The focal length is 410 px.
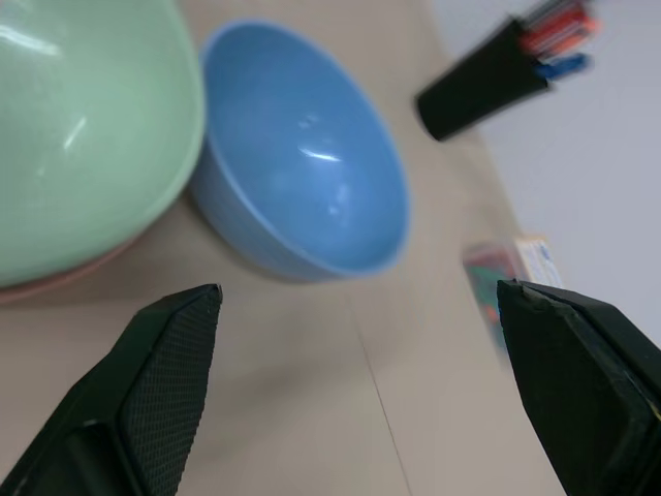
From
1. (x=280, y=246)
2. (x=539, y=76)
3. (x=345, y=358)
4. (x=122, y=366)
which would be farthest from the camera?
(x=539, y=76)

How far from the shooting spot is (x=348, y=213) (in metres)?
0.279

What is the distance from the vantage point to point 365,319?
0.959 feet

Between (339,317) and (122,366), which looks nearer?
(122,366)

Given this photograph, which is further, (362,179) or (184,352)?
(362,179)

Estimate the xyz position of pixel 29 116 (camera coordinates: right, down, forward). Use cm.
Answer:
(-12.4, -5.5, 16.9)

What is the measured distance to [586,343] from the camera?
0.215 feet

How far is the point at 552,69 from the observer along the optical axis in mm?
376

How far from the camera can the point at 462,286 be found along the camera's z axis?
1.407 feet

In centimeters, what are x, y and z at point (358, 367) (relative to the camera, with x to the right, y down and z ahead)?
(2.2, 8.0, 27.1)

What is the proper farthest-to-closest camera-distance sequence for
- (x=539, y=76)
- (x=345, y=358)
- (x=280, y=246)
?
1. (x=539, y=76)
2. (x=345, y=358)
3. (x=280, y=246)

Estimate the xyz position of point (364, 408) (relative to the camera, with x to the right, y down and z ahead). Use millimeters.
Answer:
(25, 104, 262)

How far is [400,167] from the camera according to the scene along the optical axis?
275mm

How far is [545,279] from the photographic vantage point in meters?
0.412

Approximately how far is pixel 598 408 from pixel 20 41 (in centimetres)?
23.6

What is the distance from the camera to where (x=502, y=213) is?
23.38 inches

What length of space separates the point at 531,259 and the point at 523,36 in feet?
0.685

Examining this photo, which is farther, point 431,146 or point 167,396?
point 431,146

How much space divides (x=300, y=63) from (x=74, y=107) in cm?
12.8

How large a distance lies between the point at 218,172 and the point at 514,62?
0.336 m

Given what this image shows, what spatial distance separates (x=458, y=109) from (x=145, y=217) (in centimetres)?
38.9

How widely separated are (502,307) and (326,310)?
0.573 ft

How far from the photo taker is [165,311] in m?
0.075
